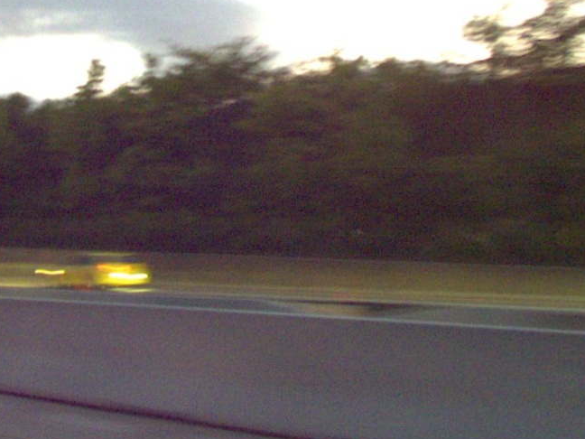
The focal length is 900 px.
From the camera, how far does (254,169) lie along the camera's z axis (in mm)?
42616

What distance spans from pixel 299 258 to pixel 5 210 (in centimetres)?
2108

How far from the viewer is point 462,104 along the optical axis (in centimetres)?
4776

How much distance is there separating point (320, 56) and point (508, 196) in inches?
565

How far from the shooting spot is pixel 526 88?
149 ft

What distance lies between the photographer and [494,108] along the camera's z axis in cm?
4584

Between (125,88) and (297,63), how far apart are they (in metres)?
11.1

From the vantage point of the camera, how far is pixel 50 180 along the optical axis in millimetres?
54663

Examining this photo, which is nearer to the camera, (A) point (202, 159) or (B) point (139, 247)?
(B) point (139, 247)

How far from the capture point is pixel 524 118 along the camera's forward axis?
137 ft

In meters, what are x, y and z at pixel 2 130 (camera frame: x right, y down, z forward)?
(-18.68, -5.66, 56.27)

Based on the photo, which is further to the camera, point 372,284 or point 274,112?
point 274,112

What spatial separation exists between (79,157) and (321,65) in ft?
47.1

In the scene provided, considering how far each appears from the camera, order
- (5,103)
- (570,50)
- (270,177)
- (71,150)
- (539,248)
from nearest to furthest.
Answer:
(539,248) → (270,177) → (570,50) → (71,150) → (5,103)

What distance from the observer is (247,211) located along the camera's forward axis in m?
42.4

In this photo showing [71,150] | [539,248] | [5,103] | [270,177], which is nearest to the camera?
[539,248]

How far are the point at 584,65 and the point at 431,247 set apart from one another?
13.9 metres

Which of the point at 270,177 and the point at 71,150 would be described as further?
the point at 71,150

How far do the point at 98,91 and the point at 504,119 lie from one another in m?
26.2

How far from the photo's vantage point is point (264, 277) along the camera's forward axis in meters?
37.3

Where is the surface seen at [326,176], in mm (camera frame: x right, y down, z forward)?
(1362, -1861, 41332)

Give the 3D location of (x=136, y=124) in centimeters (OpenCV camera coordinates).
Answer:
(-826, -495, 4754)

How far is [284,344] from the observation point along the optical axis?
649 cm
